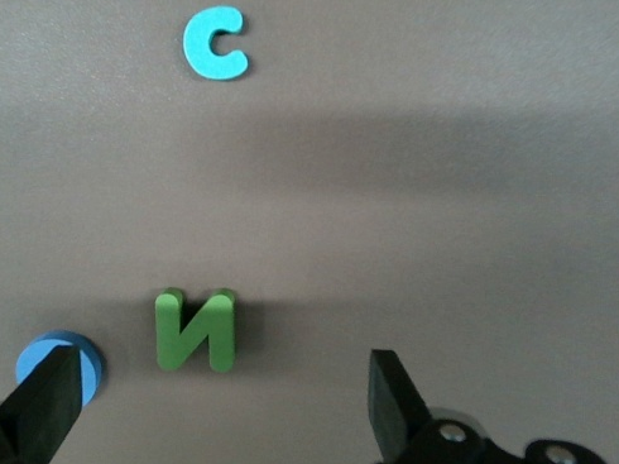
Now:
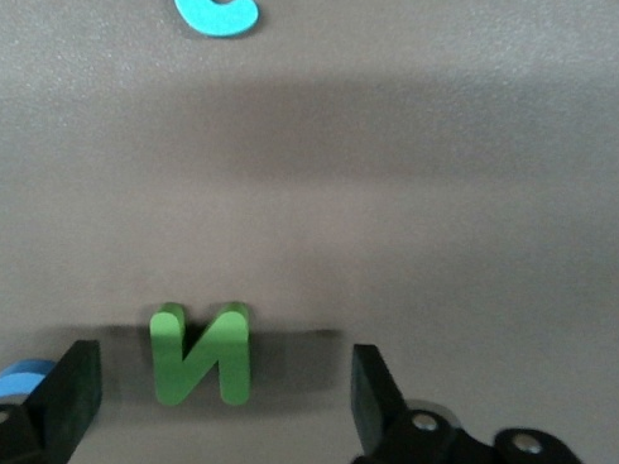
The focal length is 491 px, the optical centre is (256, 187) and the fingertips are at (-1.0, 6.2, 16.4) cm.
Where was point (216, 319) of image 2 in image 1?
[208, 301]
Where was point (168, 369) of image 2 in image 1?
[167, 341]
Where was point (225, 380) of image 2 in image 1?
[214, 352]
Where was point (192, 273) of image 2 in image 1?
[190, 263]
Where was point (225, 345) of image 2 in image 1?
[215, 324]
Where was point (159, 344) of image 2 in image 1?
[162, 318]
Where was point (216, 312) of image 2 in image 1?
[210, 295]
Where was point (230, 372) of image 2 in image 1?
[218, 346]
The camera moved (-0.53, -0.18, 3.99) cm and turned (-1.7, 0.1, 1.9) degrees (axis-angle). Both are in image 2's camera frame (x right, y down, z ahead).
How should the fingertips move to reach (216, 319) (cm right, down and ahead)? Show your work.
Same point in image 1: (208, 301)
Lens distortion: small
Without the rotation = (208, 301) rotated by (1.7, -0.1, -1.9) degrees = (211, 287)
Shift in y = 287 − 319 = -32 px
Pixels from centre = 287 − 187 = 100 px
Depth = (focal length × move down − pixels from centre × move ahead) ÷ shift = (491 × (-0.18) − 100 × 3.99) ÷ (-32) = (-88.38 − 399) ÷ (-32) = -487.38 ÷ (-32) = 15.2 cm
Right of the camera = (x − centre x) × depth ÷ focal length = (216 − 256) × 15.2 ÷ 491 = -1.2 cm
Down from the camera = (y − centre y) × depth ÷ focal length = (319 − 187) × 15.2 ÷ 491 = 4.1 cm
From the fingertips = (right, down, depth) − fingertips = (-1.2, 4.1, 15.2) − (-1.0, 6.2, 16.4) = (-0.2, -2.1, -1.2) cm
Between the fingers? no
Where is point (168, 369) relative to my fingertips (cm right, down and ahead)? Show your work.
Same point in image 1: (167, 341)
Lens distortion: small
Without the rotation = (167, 341) rotated by (1.7, -0.1, -1.9) degrees = (172, 328)
Shift in y = 328 − 369 = -41 px
Pixels from centre = 328 − 187 = 141 px
Depth = (focal length × move down − pixels from centre × move ahead) ÷ shift = (491 × (-0.18) − 141 × 3.99) ÷ (-41) = (-88.38 − 562.59) ÷ (-41) = -650.97 ÷ (-41) = 15.9 cm
Right of the camera = (x − centre x) × depth ÷ focal length = (168 − 256) × 15.9 ÷ 491 = -2.8 cm
Down from the camera = (y − centre y) × depth ÷ focal length = (369 − 187) × 15.9 ÷ 491 = 5.9 cm
From the fingertips = (right, down, depth) − fingertips = (-2.8, 5.9, 15.9) − (-1.0, 6.2, 16.4) = (-1.8, -0.3, -0.5) cm
Between the fingers? yes
